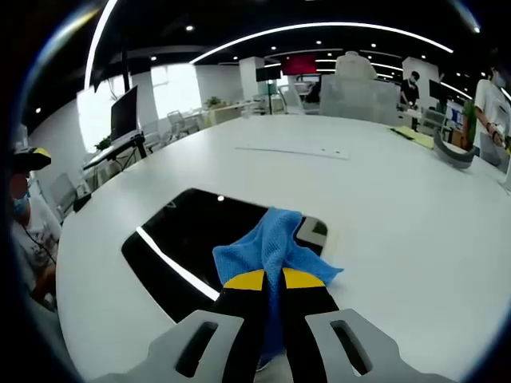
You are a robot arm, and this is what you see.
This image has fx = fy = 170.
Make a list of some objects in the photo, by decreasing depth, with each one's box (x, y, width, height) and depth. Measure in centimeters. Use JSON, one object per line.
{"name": "office chair", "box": [185, 109, 21, 22], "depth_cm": 395.2}
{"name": "green potted plant", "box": [205, 96, 18, 13], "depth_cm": 356.2}
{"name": "office chair", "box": [142, 121, 22, 32], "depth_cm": 332.6}
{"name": "black monitor", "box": [256, 66, 25, 16], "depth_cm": 304.7}
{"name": "red screen", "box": [282, 54, 35, 21], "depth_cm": 204.3}
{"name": "office chair", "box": [320, 75, 79, 51], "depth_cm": 68.0}
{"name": "black glass panel", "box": [121, 189, 202, 133], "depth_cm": 18.4}

